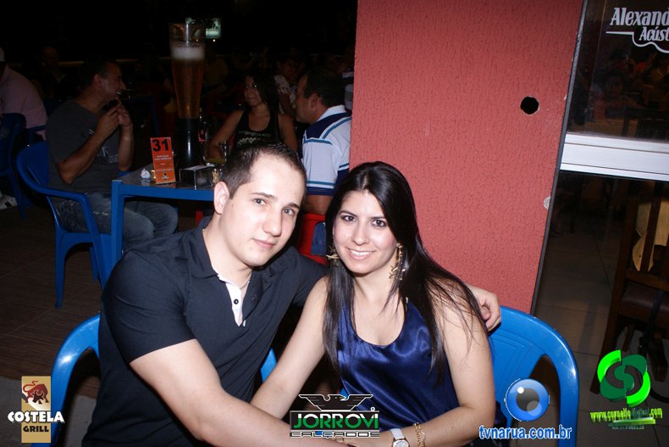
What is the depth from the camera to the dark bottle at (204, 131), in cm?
318.4
